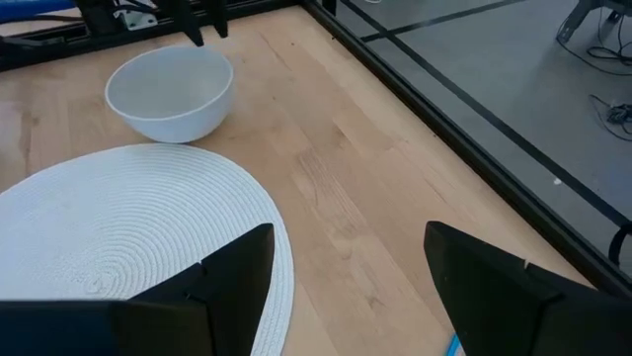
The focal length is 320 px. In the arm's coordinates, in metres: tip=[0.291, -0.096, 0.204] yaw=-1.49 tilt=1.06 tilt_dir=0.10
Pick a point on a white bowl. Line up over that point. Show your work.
White bowl: pixel (170, 88)
Going straight down, the gripper lands: below the picture
Offset right in the picture ≈ -0.220 m
Offset up in the picture ≈ 0.325 m
Picture right, in the arm's axes = (cos(yaw), sin(yaw)) = (cos(-1.49), sin(-1.49)) = (0.081, -0.997)
Picture up, in the arm's axes = (-sin(yaw), cos(yaw)) = (0.997, 0.081)
Move = offset right · picture right + offset up · picture up = -0.220 · (0.081, -0.997) + 0.325 · (0.997, 0.081) = (0.306, 0.246) m
Target = tip + move = (0.291, -0.096) + (0.306, 0.246) = (0.597, 0.150) m
Length of the move = √(0.306² + 0.246²) = 0.393 m
Already lined up (within 0.02 m)? 0.393 ≥ 0.02, so no
